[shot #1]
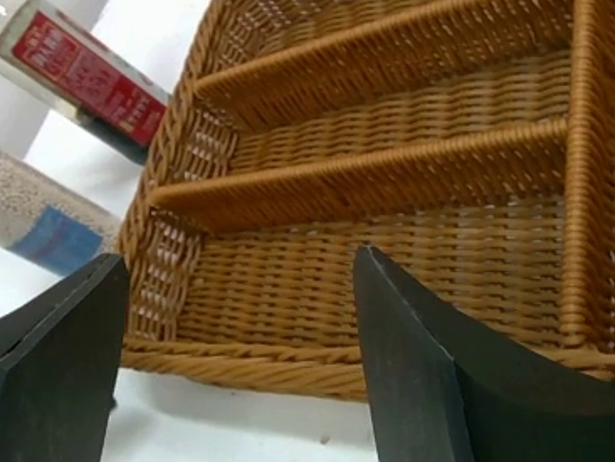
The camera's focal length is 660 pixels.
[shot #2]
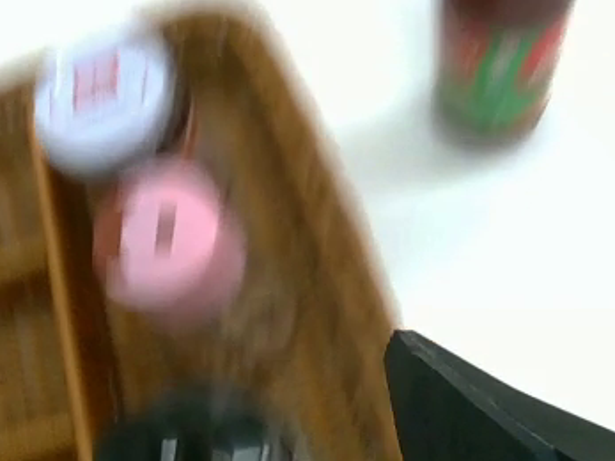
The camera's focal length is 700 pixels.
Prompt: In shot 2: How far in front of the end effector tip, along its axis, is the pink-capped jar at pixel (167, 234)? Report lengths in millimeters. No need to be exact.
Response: 76 mm

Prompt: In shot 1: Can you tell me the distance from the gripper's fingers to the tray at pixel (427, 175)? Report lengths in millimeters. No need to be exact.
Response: 172 mm

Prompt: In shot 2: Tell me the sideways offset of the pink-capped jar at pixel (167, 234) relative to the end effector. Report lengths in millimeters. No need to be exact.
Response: 8 mm to the left

